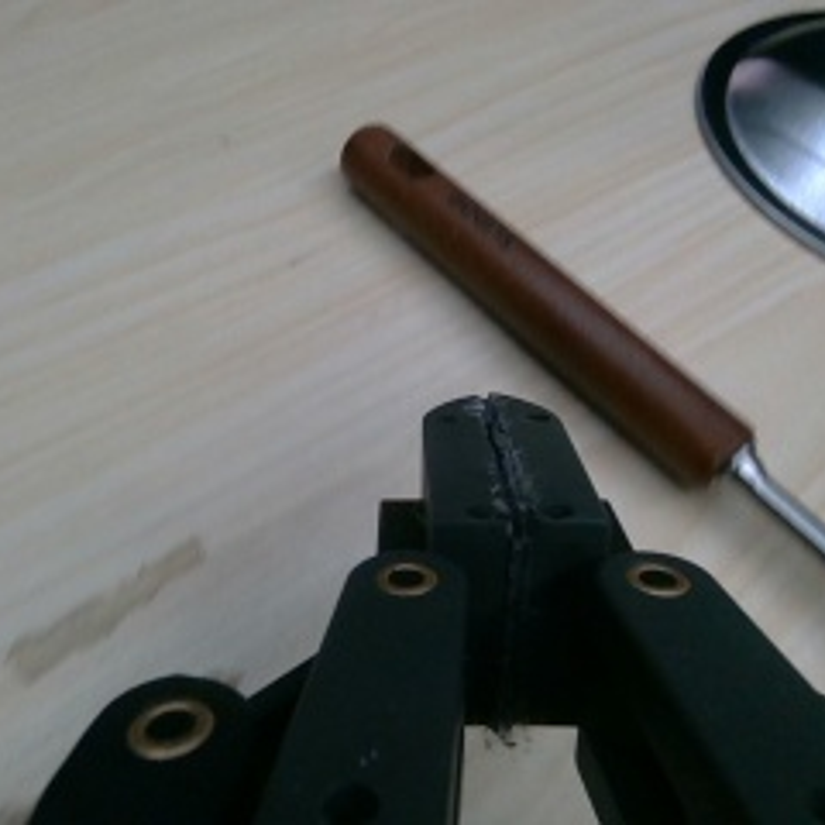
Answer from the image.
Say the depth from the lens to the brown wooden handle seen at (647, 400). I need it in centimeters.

Approximately 15.9 centimeters.

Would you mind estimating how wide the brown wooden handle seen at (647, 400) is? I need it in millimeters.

I'd estimate 17 millimeters.

